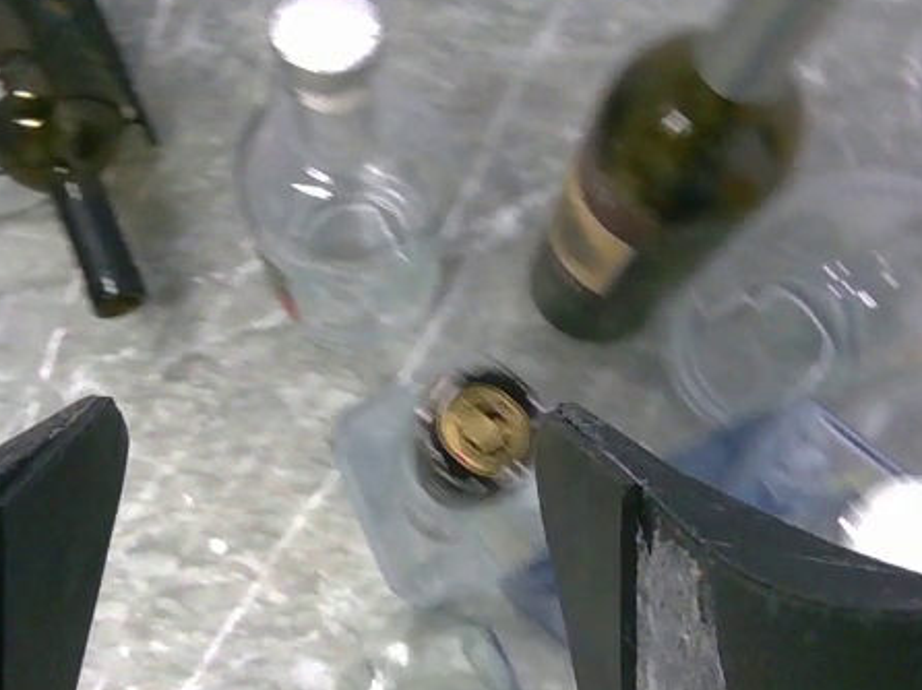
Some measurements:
Swiping the labelled bottle at (885, 304) toward the gripper: left or right, from the camera's view?
(A) right
(B) left
Answer: B
Sweeping a vertical line from the image's left edge toward its right, would it reach the labelled bottle at (885, 304) before the wine bottle at (65, 110)?
(A) no
(B) yes
Answer: A
